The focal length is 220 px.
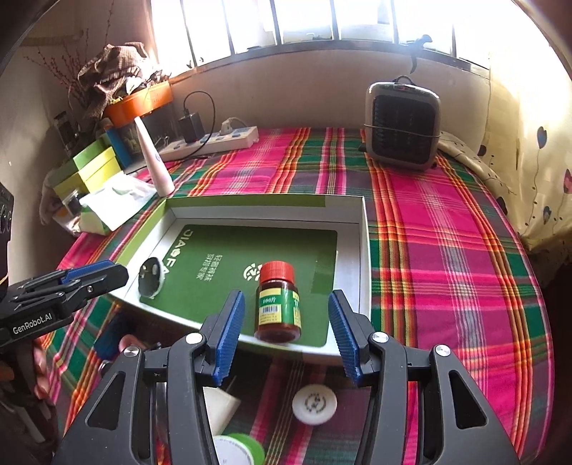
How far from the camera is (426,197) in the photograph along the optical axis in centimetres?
24.6

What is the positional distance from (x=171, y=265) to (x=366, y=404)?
225mm

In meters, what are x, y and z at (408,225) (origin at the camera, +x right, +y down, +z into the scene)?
(0.136, -0.016, 0.214)

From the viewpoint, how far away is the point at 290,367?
13.6cm

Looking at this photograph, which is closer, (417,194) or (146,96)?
(417,194)

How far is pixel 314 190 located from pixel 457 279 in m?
0.203

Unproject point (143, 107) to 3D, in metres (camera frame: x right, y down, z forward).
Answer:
(-0.400, -0.375, 0.446)

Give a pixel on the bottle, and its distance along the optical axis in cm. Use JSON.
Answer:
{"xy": [279, 304], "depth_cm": 13.8}

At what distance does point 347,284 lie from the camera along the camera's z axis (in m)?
0.176

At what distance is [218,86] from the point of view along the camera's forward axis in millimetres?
493

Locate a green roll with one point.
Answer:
(243, 447)

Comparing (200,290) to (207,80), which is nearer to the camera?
(200,290)

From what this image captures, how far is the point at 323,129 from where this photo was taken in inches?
17.99

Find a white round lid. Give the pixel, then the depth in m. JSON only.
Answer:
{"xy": [315, 402], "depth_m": 0.103}

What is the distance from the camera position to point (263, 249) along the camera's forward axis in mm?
216

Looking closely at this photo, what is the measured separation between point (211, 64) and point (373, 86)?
1.590 feet

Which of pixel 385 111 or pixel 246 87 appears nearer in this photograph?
pixel 385 111

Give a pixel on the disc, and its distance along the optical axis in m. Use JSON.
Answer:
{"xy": [151, 277], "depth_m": 0.181}

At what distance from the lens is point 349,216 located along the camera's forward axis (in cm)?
21.6

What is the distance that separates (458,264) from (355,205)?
0.125m

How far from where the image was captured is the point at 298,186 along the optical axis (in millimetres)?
289
